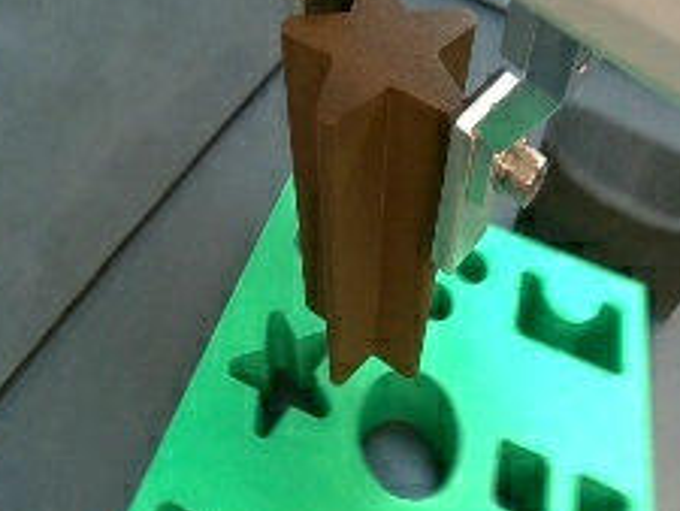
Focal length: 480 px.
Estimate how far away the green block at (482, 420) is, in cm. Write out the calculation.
True size ≈ 24.6 cm
Edge pixels: (176, 420), (648, 420)
Size in the image = 648 - 176 = 472 px
Depth = focal length * true size / size in the image = 480 * 24.6 / 472 = 25.0 cm
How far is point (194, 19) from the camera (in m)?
0.391
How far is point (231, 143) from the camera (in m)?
0.405
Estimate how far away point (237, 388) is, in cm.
24.6
